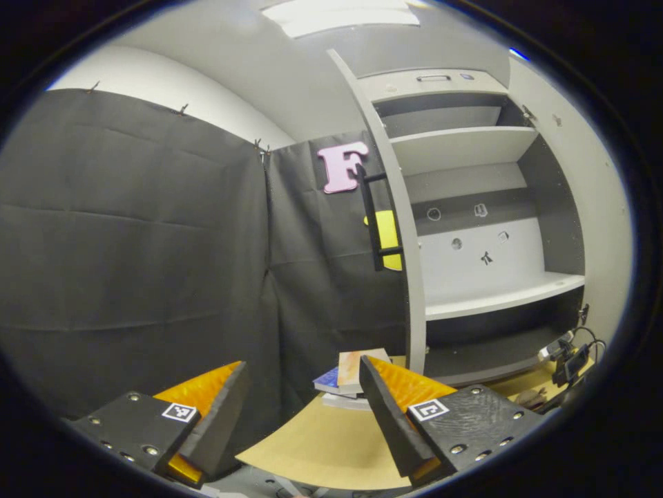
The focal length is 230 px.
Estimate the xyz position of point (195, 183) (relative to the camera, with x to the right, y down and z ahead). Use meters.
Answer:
(-0.661, -0.376, 0.899)

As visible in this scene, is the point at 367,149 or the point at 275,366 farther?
the point at 367,149

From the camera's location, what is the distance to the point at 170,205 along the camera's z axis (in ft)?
2.486

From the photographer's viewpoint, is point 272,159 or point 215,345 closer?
point 215,345

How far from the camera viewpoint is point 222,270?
95.2 centimetres

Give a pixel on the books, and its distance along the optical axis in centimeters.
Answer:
(349, 373), 62.9 centimeters

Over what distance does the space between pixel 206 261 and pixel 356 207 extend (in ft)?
2.842

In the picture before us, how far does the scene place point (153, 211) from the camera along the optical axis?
67.7 cm

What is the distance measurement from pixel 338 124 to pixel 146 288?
349.5 centimetres

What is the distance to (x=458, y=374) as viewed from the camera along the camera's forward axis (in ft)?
1.227

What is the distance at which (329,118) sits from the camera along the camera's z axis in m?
2.832

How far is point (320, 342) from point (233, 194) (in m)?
1.097

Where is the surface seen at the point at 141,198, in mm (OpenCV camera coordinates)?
(-751, -243, 623)

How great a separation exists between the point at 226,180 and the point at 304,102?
2284 millimetres

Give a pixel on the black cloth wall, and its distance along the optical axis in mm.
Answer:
(132, 263), 561 mm

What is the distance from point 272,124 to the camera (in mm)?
2562

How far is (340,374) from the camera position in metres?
0.633

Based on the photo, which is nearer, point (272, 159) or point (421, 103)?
point (421, 103)

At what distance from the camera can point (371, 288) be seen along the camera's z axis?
3.812 ft
